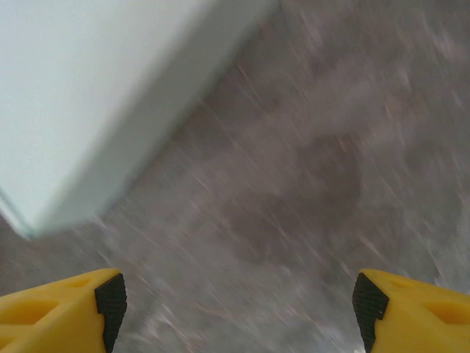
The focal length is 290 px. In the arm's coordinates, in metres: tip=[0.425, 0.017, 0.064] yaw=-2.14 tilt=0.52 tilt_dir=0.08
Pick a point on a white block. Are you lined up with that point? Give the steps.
White block: at (101, 76)
Where the gripper would land: (270, 244)
Offset right in the picture ~ -0.059 m
Offset up in the picture ~ 0.073 m
Picture right, in the arm's axes = (cos(yaw), sin(yaw)) = (cos(-2.14), sin(-2.14)) = (-0.539, -0.842)
Picture up, in the arm's axes = (-sin(yaw), cos(yaw)) = (0.842, -0.539)
Move = offset right * picture right + offset up * picture up = -0.059 * (-0.539, -0.842) + 0.073 * (0.842, -0.539) = (0.093, 0.010) m
Goal = tip + move = (0.425, 0.017) + (0.093, 0.010) = (0.518, 0.027) m
Distance to move = sqrt(0.093**2 + 0.010**2) = 0.094 m
Lined up (within 0.02 m)? 0.094 >= 0.02, so no
